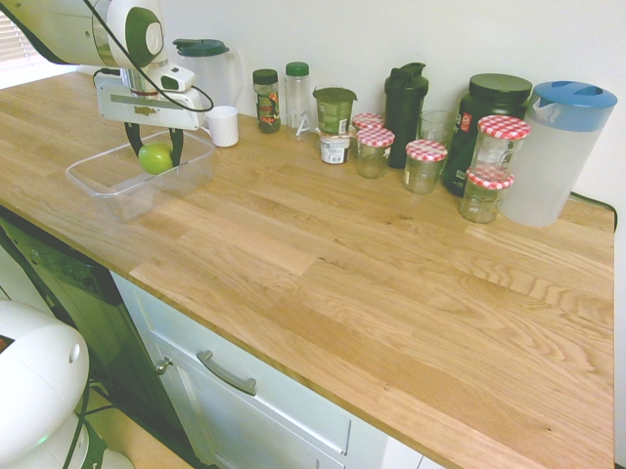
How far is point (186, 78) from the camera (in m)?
0.710
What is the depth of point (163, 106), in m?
0.740
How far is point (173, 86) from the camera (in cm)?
69.9
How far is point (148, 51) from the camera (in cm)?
59.9
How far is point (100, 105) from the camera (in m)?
0.748
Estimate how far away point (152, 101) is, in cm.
73.7
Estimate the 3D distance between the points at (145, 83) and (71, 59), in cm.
12.2
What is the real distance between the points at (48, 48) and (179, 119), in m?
0.229
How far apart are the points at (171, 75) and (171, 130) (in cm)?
11.4
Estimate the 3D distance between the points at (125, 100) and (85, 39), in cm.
18.1
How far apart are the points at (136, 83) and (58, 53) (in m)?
0.130
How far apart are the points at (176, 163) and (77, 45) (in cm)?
28.7
